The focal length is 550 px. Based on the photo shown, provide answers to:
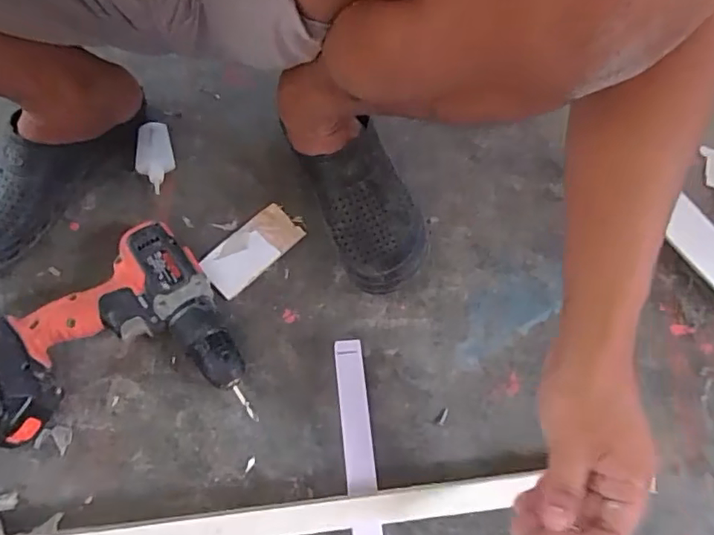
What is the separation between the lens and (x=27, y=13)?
43.3 cm

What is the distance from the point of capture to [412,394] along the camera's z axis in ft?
1.802

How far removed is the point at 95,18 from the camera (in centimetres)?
45.5

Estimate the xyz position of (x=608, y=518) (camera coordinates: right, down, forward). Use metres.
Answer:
(0.169, 0.169, 0.378)

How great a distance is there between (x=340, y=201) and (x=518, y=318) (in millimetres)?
225

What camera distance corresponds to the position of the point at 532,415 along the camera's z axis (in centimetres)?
54.4

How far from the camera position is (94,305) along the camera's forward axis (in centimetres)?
51.3

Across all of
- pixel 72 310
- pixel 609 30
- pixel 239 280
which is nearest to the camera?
pixel 609 30

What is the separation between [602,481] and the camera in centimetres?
38.2

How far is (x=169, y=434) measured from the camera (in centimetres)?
51.3

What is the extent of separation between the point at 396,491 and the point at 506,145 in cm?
43.5

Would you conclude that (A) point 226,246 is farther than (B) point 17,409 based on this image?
Yes

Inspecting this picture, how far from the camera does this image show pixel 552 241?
627mm

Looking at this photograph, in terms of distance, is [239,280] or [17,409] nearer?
[17,409]

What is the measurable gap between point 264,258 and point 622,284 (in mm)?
352

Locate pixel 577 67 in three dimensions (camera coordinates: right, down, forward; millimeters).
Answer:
(86, -78, 219)

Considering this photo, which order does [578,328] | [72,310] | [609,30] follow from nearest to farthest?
[609,30] → [578,328] → [72,310]

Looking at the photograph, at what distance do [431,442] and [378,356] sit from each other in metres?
0.097

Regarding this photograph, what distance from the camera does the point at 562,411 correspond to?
0.384 meters

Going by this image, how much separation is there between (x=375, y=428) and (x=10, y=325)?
35.2 centimetres

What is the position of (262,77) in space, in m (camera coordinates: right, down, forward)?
(-0.120, -0.240, 0.684)

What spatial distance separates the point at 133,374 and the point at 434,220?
0.360m

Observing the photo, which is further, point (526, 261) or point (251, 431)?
point (526, 261)
